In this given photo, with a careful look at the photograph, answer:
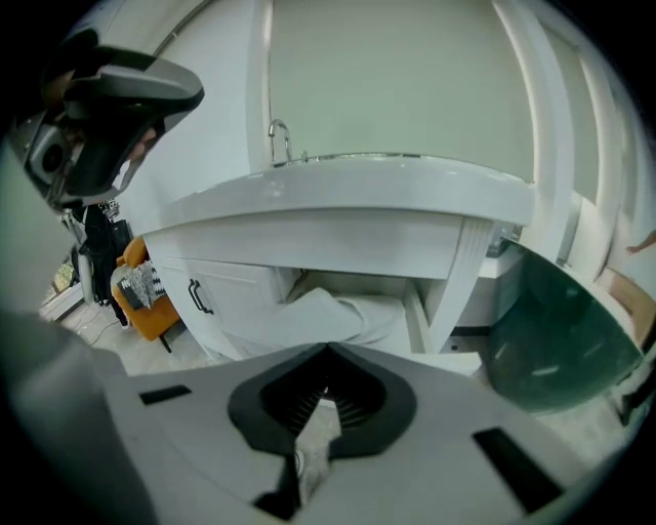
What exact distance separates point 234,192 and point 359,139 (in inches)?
28.31

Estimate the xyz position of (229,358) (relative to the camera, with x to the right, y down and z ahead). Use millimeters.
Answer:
(-575, 525, 724)

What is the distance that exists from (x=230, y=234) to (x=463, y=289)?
38.7 centimetres

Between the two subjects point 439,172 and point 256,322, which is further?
point 256,322

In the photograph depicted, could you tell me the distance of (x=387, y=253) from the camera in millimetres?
192

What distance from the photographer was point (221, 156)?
61.0 cm

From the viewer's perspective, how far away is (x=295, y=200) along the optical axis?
0.168 metres

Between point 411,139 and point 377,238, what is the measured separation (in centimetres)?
73.8

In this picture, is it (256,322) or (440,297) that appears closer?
(440,297)

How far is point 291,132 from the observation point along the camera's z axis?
25.88 inches

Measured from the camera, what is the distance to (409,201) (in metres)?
0.135

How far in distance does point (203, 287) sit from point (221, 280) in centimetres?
10.8

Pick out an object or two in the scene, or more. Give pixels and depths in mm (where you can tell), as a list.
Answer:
- sink (338,201): 156 mm
- white cloth (330,313)
- open drawer (416,321)

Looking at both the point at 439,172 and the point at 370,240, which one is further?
the point at 370,240

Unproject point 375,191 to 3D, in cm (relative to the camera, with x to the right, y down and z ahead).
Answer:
(4.6, -7.5, 14.0)

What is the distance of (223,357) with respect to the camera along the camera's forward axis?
73.6 centimetres

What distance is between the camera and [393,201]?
0.140 m

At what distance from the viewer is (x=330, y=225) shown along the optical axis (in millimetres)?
191
